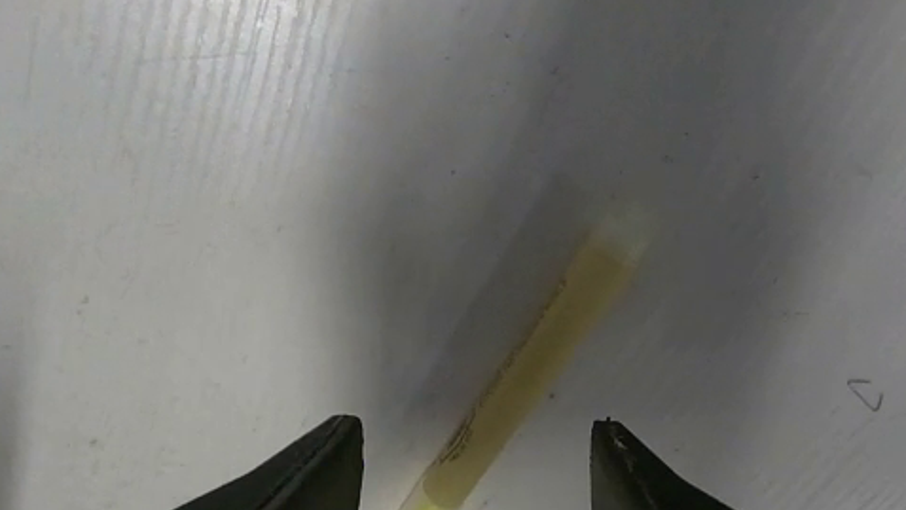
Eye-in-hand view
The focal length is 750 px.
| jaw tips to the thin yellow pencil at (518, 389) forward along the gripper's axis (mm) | 17 |
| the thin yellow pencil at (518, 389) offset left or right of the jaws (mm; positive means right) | 9 |
